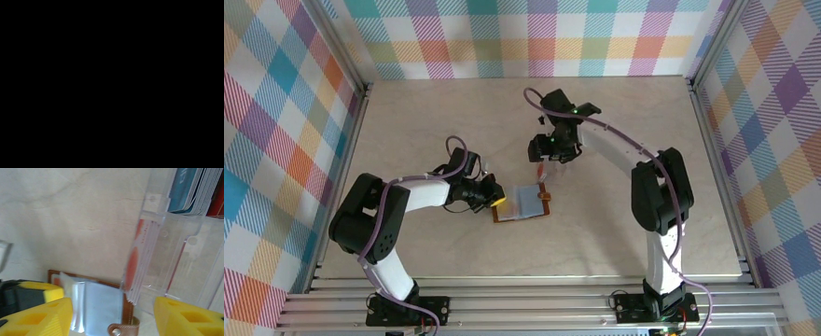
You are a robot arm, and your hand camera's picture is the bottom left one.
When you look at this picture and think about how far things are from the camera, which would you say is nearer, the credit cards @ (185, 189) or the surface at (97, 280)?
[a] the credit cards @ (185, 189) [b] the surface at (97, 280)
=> a
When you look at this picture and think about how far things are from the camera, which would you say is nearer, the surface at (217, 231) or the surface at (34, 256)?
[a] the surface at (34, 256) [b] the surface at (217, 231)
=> b
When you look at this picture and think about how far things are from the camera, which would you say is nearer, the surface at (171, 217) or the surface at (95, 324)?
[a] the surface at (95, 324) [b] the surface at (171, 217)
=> b
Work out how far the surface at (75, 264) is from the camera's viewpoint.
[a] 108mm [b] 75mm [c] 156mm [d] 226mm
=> d
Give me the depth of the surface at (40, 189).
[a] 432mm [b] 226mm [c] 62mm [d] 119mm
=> b
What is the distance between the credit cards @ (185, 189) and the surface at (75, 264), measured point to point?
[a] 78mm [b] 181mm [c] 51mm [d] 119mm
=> b
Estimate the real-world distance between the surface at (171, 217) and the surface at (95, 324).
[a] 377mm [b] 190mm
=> b
